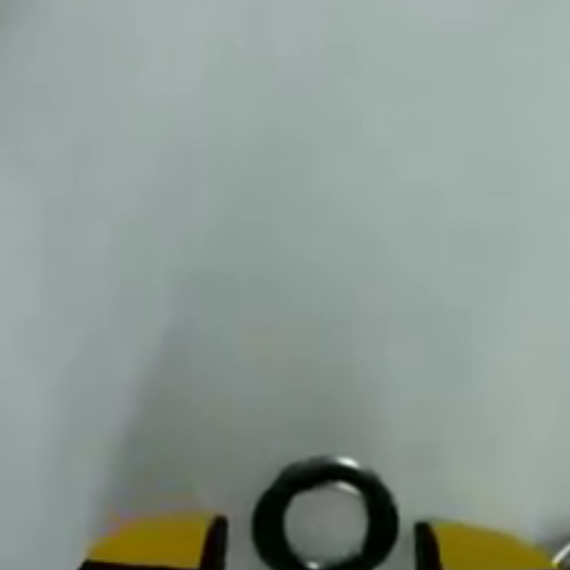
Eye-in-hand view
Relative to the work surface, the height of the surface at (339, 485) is 0 millimetres.
